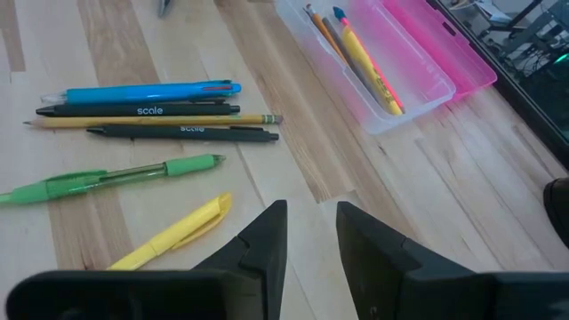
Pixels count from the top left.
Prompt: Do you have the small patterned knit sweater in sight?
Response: No.

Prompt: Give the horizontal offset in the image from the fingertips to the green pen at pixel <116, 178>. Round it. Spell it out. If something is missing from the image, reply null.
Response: Left: twelve centimetres.

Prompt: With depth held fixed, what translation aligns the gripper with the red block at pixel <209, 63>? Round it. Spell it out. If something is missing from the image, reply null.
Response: null

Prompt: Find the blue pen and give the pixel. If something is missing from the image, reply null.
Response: <142, 92>

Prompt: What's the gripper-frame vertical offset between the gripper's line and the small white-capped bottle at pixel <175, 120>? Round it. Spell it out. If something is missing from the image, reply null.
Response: null

